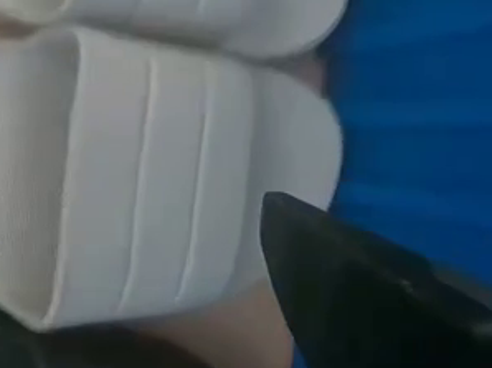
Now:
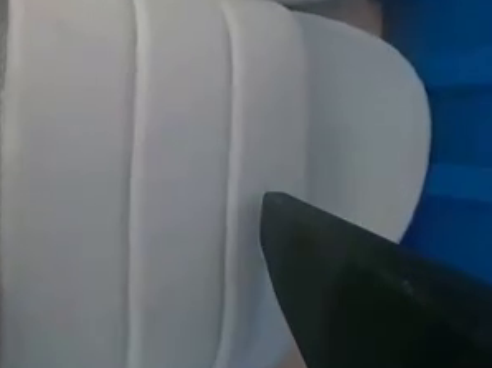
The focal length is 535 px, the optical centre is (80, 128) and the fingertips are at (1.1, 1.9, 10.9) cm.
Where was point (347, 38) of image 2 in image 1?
[289, 91]
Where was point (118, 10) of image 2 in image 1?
[141, 76]
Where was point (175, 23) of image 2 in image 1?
[174, 85]
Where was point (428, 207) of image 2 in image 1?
[339, 209]
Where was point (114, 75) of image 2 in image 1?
[134, 115]
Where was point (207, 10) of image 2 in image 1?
[195, 76]
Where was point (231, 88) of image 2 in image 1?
[203, 128]
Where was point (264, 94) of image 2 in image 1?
[225, 132]
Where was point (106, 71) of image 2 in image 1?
[130, 107]
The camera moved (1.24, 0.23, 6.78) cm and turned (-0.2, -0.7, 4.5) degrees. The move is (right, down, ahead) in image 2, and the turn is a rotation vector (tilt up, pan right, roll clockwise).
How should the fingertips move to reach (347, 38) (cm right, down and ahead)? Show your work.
In image 1: (289, 91)
Lens distortion: small
With the camera's turn undone = (289, 91) rotated by (0.2, 0.7, -4.5) degrees = (293, 72)
Parallax in x = 293 - 347 = -54 px
Pixels from centre = 293 - 80 = 213 px
Depth = (focal length · move right - pixels from centre · move ahead) / parallax = (535 · 1.24 - 213 · 6.78) / (-54) = (663.4 - 1444.14) / (-54) = -780.74 / (-54) = 14.5 cm
Right of the camera = (x - centre x) · depth / focal length = (347 - 80) · 14.5 / 535 = 7.2 cm
Down from the camera = (y - centre y) · depth / focal length = (38 - 128) · 14.5 / 535 = -2.4 cm
From the fingertips = (right, down, depth) - fingertips = (7.2, -2.4, 14.5) - (1.1, 1.9, 10.9) = (6.1, -4.3, 3.6) cm
Between the fingers? no
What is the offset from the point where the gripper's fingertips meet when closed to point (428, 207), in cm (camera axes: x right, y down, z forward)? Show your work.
In image 1: (339, 209)
Lens distortion: small
With the camera's turn undone = (339, 209) rotated by (0.2, 0.7, -4.5) degrees = (353, 187)
Parallax in x = 353 - 428 = -75 px
Pixels from centre = 353 - 80 = 273 px
Depth = (focal length · move right - pixels from centre · move ahead) / parallax = (535 · 1.24 - 273 · 6.78) / (-75) = (663.4 - 1850.94) / (-75) = -1187.54 / (-75) = 15.8 cm
Right of the camera ≈ 10.4 cm
Down from the camera ≈ 2.4 cm
From the fingertips = (right, down, depth) - fingertips = (10.4, 2.4, 15.8) - (1.1, 1.9, 10.9) = (9.3, 0.5, 4.9) cm
Between the fingers? no
